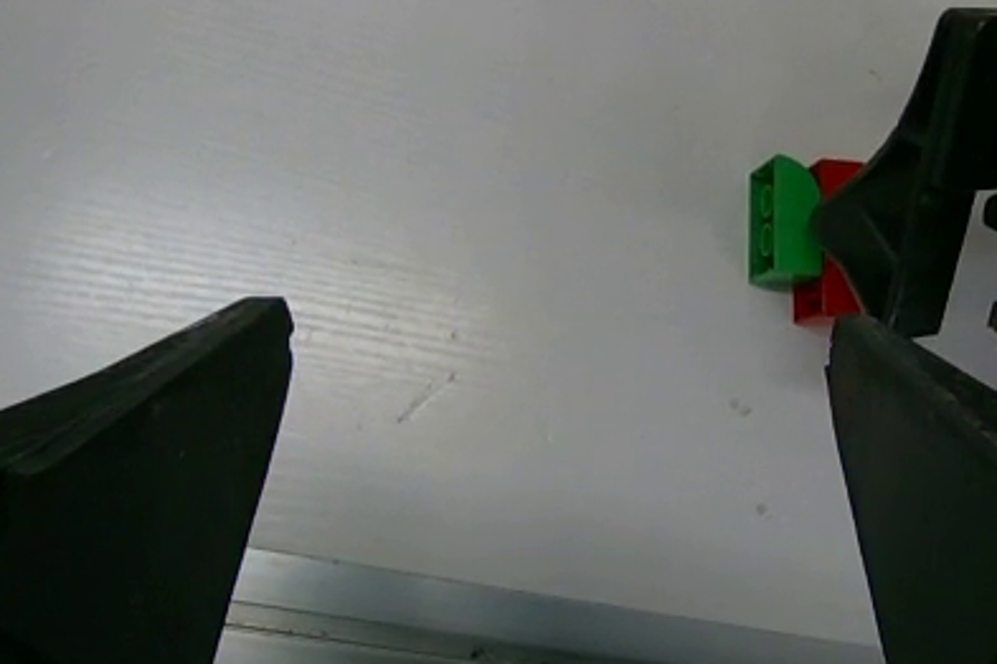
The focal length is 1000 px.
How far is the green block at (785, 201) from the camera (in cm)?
39.4
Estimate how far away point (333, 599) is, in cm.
36.1
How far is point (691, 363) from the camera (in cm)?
39.9
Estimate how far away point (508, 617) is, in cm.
37.1
